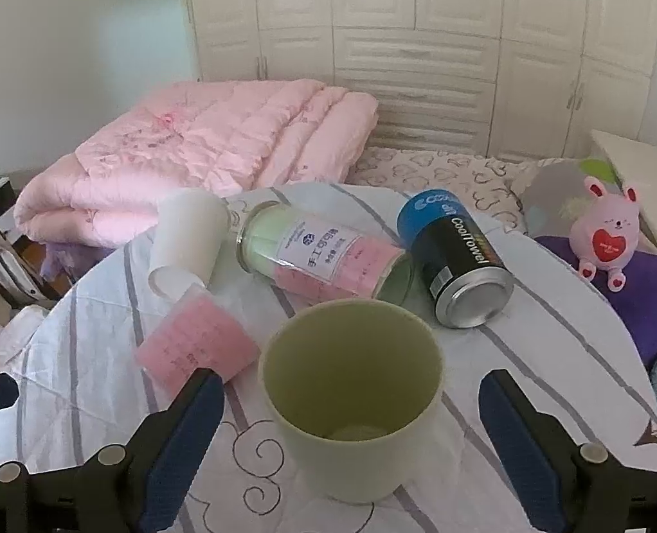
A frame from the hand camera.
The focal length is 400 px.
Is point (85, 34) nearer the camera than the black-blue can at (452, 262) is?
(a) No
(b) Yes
a
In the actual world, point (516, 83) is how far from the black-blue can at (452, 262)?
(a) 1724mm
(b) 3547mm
a
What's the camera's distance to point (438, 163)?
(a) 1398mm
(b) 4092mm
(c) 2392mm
a
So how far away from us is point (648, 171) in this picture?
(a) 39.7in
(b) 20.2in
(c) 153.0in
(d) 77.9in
a
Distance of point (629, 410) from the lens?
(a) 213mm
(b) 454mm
a
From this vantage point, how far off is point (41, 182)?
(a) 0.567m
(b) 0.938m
b
